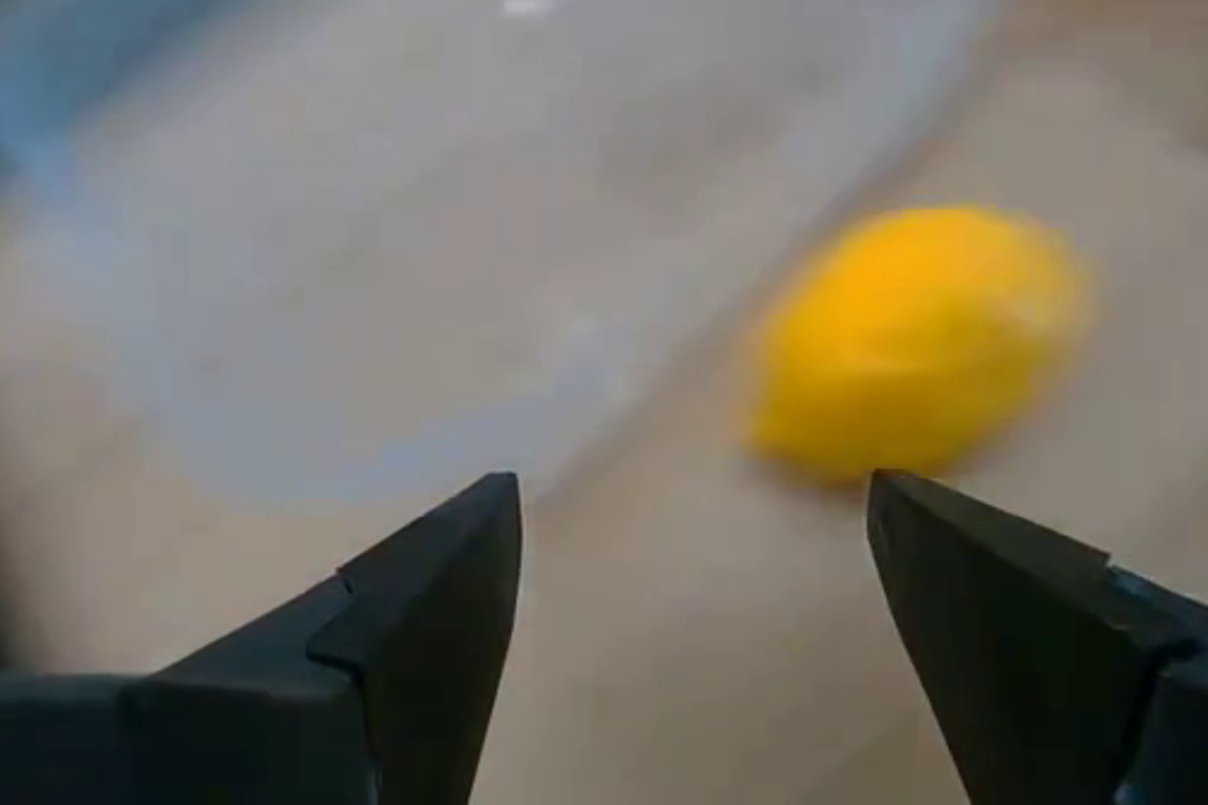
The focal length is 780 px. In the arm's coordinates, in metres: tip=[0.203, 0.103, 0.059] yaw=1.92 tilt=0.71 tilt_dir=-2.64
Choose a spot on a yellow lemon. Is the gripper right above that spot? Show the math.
Yellow lemon: pixel (916, 335)
Where the gripper would land: (707, 573)
Offset right in the image ≈ 0.041 m
Offset up in the image ≈ 0.037 m
Image right, in the arm's axes = (cos(yaw), sin(yaw)) = (cos(1.92), sin(1.92)) = (-0.342, 0.940)
Image up, in the arm's axes = (-sin(yaw), cos(yaw)) = (-0.940, -0.342)
Move = offset right × image right + offset up × image up = 0.041 × (-0.342, 0.940) + 0.037 × (-0.940, -0.342) = (-0.049, 0.026) m
Target = tip + move = (0.203, 0.103) + (-0.049, 0.026) = (0.154, 0.129) m
Length of the move = √((-0.049)² + 0.026²) = 0.055 m
Lined up (within 0.02 m)? 0.055 ≥ 0.02, so no
